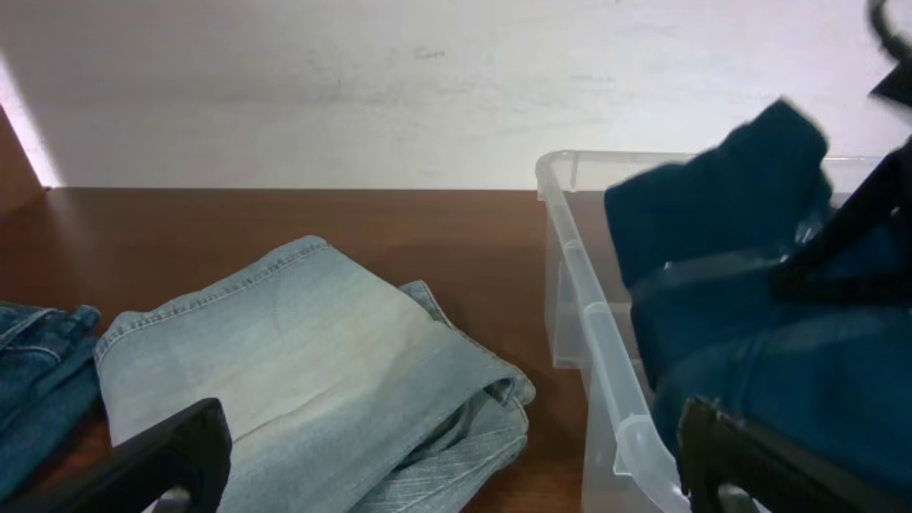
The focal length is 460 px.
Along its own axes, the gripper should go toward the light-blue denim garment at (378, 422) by 4 cm to the left and 11 cm down.
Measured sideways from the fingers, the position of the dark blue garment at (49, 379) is 25 cm to the left.
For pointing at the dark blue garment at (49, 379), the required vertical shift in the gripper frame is down.
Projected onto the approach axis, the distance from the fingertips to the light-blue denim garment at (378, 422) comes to 11 cm.
